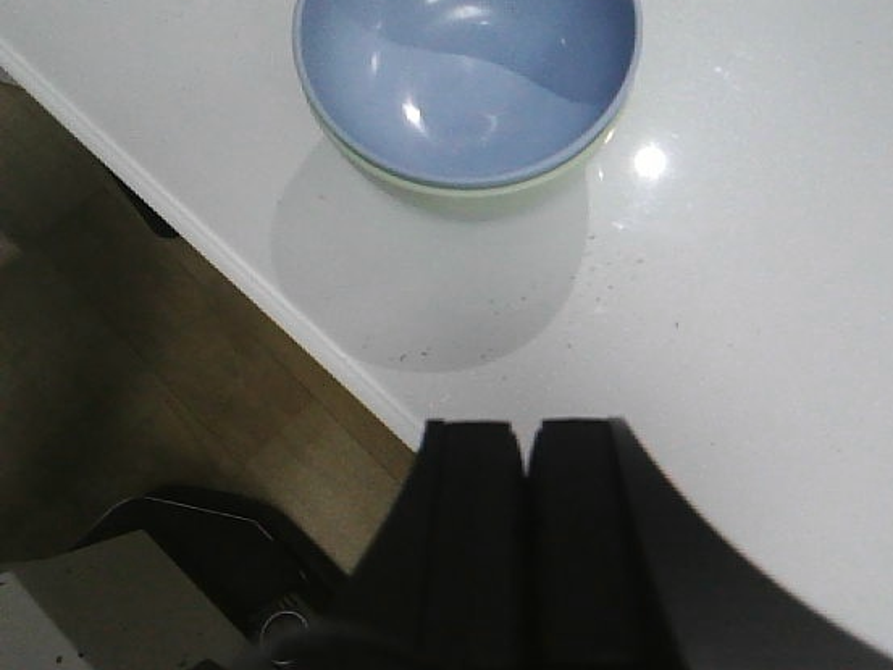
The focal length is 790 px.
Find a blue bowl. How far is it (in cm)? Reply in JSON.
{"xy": [469, 25], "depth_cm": 36.7}
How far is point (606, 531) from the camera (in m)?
0.09
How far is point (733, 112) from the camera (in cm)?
38.2
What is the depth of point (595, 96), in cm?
33.4
